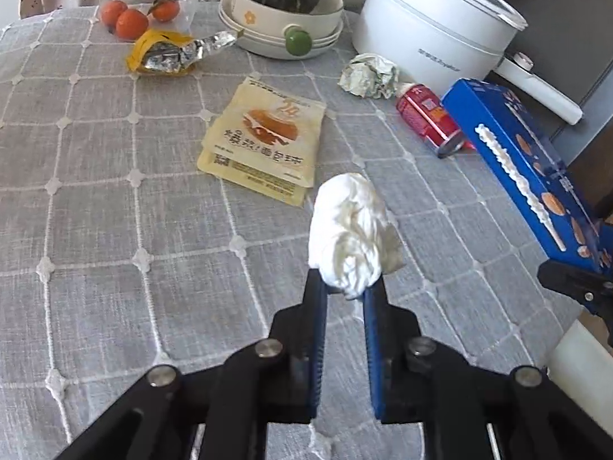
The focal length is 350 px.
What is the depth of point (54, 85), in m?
0.24
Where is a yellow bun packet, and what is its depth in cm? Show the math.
Position in the image: (263, 143)
Opposite edges: (214, 121), (316, 158)
Span in the image = √((316 − 214)² + (158 − 121)²) = 109 px
Physical span ≈ 9.4 cm
Depth = focal length × physical span / span in the image = 350 × 9.4 / 109 = 30.2 cm
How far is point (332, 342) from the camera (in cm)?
21.8
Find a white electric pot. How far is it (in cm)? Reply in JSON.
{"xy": [438, 13], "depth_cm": 37.8}
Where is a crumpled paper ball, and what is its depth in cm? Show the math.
Position in the image: (367, 76)
Opposite edges: (341, 74), (398, 77)
Span in the image = √((398 − 341)² + (77 − 74)²) = 57 px
Physical span ≈ 7.1 cm
Depth = focal length × physical span / span in the image = 350 × 7.1 / 57 = 43.6 cm
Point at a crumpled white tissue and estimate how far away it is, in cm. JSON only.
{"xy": [350, 245], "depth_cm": 11.4}
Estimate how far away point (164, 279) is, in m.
0.20
